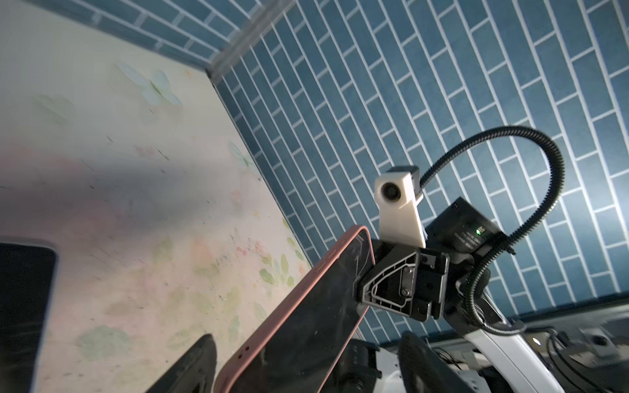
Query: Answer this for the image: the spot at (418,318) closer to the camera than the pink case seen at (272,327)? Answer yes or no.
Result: no
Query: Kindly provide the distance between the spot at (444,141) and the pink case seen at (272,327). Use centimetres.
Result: 61.0 centimeters
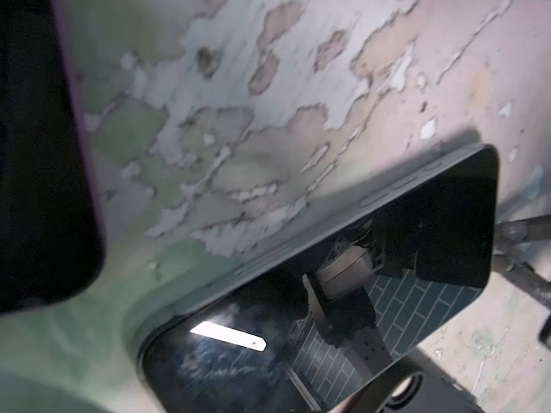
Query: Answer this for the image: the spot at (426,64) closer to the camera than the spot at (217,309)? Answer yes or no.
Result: no
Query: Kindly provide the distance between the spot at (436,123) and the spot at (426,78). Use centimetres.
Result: 1.6 centimeters
